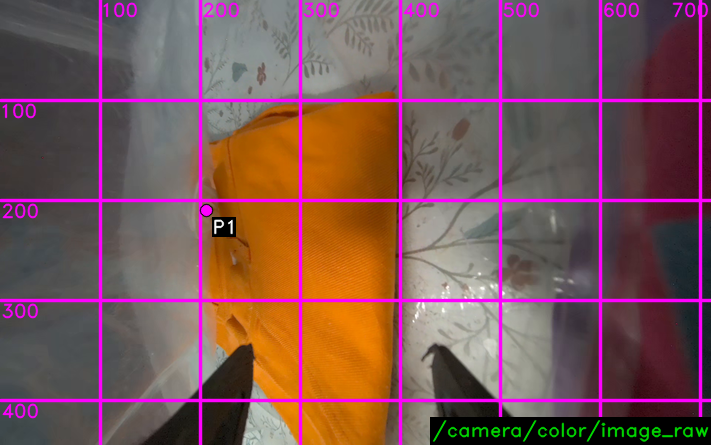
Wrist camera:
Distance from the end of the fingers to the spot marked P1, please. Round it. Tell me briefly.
About 18 centimetres.
